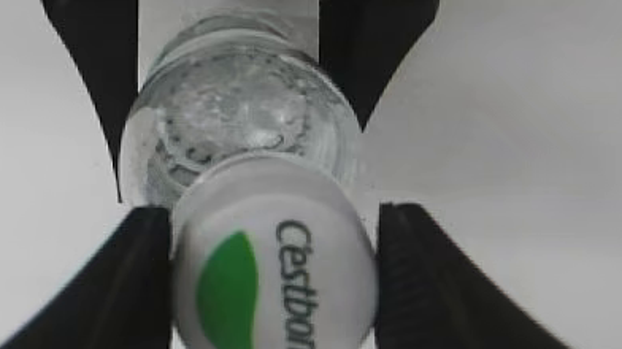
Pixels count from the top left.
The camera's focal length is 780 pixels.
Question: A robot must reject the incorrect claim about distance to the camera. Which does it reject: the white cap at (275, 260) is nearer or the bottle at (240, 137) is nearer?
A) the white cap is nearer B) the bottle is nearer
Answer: B

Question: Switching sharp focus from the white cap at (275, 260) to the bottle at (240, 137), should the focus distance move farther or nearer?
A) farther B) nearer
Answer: A

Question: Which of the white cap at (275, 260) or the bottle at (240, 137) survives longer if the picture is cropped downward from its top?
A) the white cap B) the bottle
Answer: A

